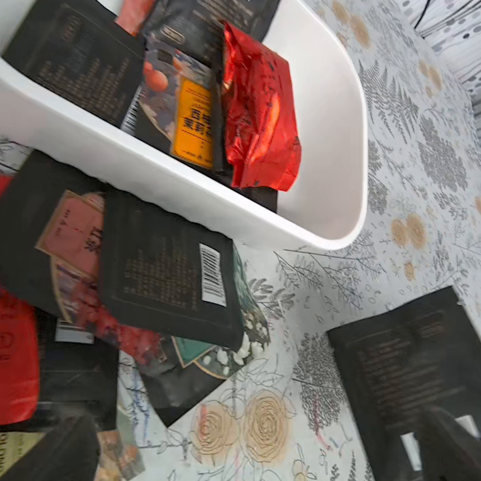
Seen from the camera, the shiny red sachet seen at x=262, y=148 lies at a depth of 8 inches.
